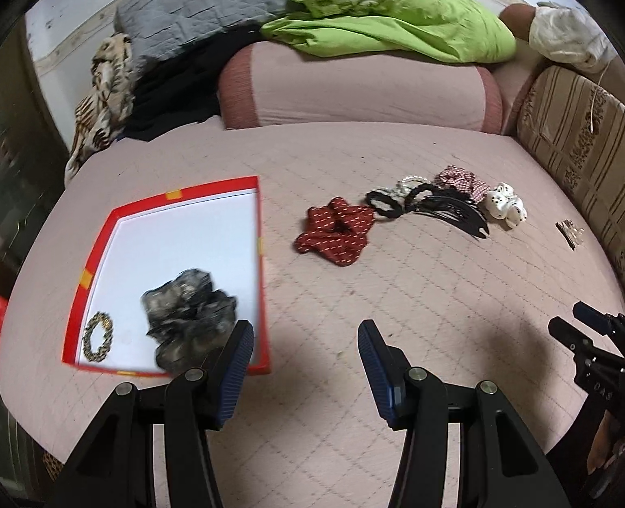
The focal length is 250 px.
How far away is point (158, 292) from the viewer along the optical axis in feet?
0.645

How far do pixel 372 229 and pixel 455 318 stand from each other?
148 millimetres

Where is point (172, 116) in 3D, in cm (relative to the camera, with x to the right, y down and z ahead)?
(-37.4, -37.6, 52.3)

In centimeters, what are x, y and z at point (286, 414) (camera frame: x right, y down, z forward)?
(-2.1, 13.4, 17.7)

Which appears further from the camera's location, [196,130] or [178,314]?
[196,130]

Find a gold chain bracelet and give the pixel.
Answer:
(98,342)

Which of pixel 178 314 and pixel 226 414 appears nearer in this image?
pixel 226 414

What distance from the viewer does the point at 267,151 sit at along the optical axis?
434 millimetres

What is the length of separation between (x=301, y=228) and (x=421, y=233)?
156 millimetres

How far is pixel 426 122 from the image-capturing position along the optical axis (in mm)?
537

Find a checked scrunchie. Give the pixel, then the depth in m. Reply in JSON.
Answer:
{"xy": [463, 183], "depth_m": 0.328}

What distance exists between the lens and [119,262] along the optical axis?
0.902ft

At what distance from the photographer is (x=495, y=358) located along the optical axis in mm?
192

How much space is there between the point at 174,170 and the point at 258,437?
468mm

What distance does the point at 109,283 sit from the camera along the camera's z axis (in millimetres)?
253

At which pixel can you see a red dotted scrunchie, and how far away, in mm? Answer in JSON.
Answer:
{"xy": [336, 235], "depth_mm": 268}

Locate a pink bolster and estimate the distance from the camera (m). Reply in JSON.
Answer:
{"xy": [357, 91], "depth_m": 0.491}

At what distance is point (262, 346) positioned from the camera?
19.9 cm

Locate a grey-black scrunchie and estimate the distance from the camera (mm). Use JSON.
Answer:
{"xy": [189, 313], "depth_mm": 191}

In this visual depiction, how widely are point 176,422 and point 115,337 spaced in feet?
0.814

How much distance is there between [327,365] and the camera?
0.205 meters

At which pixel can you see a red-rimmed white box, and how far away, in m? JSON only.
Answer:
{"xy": [259, 217], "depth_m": 0.292}

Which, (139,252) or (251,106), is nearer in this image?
(139,252)
